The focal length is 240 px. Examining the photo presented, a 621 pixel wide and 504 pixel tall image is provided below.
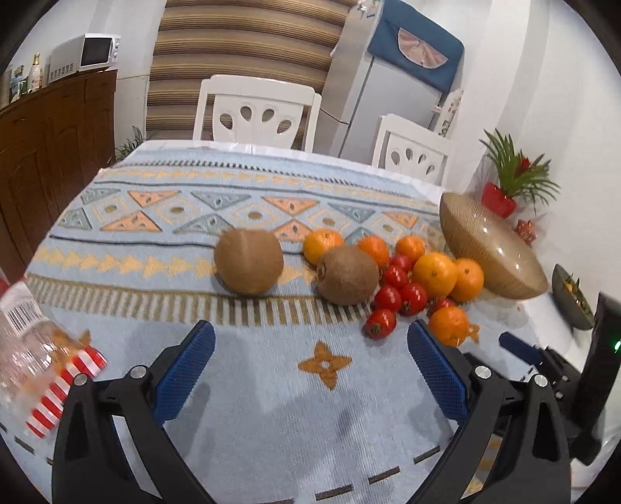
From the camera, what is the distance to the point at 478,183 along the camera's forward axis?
782 mm

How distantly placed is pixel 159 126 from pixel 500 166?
204.3 cm

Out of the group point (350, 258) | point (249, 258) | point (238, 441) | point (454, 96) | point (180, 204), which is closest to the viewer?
point (238, 441)

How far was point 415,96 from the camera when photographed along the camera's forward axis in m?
0.989

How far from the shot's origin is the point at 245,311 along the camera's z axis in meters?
0.192

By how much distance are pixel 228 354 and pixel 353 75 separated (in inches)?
49.45

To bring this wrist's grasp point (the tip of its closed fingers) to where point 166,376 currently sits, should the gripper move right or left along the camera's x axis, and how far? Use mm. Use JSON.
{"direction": "left", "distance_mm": 49}

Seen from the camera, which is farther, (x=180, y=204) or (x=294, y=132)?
(x=294, y=132)

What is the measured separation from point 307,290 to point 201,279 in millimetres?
100

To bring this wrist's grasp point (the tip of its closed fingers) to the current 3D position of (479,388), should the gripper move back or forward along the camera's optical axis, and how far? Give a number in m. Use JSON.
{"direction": "back", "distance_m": 0.076}

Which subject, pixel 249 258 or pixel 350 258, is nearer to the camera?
pixel 249 258

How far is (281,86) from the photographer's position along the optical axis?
57.3cm

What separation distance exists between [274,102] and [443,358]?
2.414ft

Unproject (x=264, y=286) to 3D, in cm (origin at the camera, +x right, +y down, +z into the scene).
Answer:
(-3.9, 2.6, 19.5)

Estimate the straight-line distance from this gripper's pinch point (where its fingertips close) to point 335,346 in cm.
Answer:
7.7

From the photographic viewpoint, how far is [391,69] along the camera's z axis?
88.2 cm

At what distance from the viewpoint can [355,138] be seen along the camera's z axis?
1142 millimetres

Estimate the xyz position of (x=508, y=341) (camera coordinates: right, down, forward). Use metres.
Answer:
(0.213, 0.093, 0.180)

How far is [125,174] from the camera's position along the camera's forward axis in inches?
11.10

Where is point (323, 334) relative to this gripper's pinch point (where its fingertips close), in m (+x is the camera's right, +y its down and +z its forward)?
(0.011, 0.033, 0.067)

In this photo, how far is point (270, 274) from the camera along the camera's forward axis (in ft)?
0.636

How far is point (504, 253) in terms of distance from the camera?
39.5 cm

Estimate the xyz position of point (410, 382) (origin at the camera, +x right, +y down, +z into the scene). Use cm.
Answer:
(8.8, 11.2, 17.8)

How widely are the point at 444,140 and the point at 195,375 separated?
0.991 meters

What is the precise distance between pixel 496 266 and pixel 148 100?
202.8 centimetres

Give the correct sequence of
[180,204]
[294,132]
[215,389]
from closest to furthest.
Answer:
[215,389]
[180,204]
[294,132]

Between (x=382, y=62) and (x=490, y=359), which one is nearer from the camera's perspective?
(x=490, y=359)
